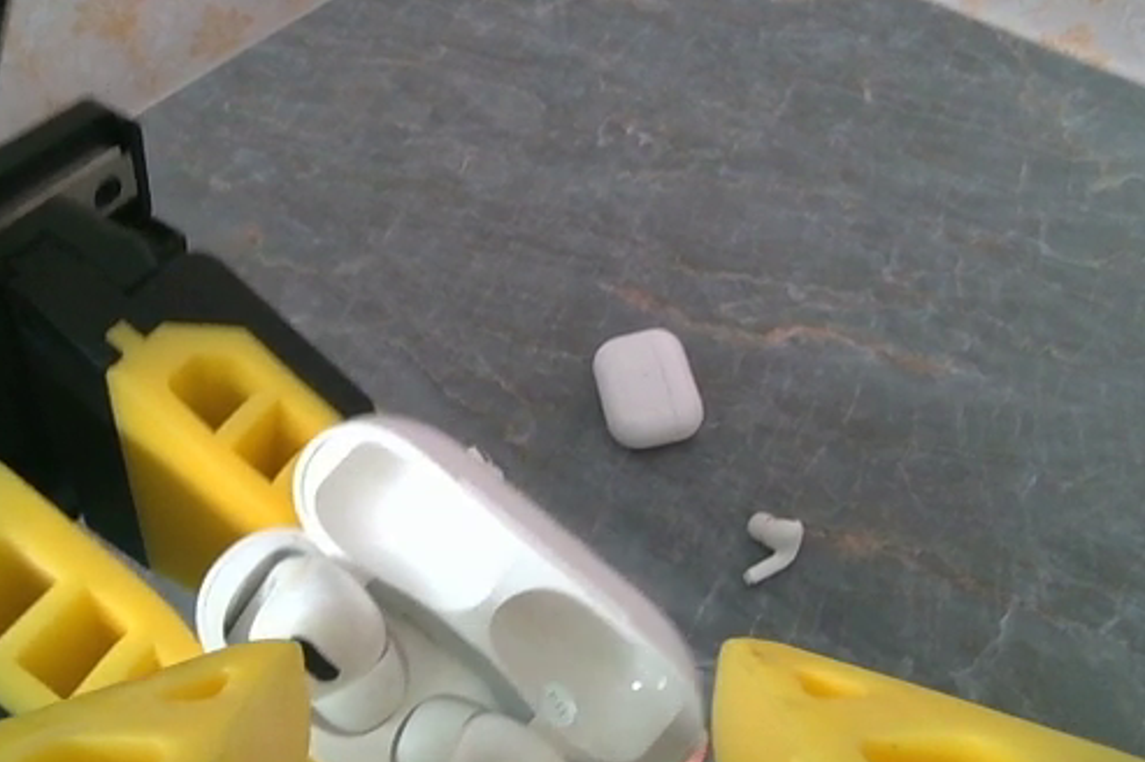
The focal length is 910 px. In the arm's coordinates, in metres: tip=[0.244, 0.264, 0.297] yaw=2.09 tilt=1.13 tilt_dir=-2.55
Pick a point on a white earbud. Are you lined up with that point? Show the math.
White earbud: pixel (781, 533)
Spot straight below the gripper: (541, 742)
Offset right in the picture: about 0.073 m
Offset up in the picture: about 0.142 m
Picture right, in the arm's axes = (cos(yaw), sin(yaw)) = (cos(2.09), sin(2.09)) = (-0.496, 0.868)
Picture up, in the arm's axes = (-sin(yaw), cos(yaw)) = (-0.868, -0.496)
Move = offset right * picture right + offset up * picture up = 0.073 * (-0.496, 0.868) + 0.142 * (-0.868, -0.496) = (-0.159, -0.007) m
Goal = tip + move = (0.244, 0.264) + (-0.159, -0.007) = (0.085, 0.257) m
Length of the move = sqrt((-0.159)^2 + (-0.007)^2) = 0.159 m
Lined up (within 0.02 m)? 0.159 >= 0.02, so no
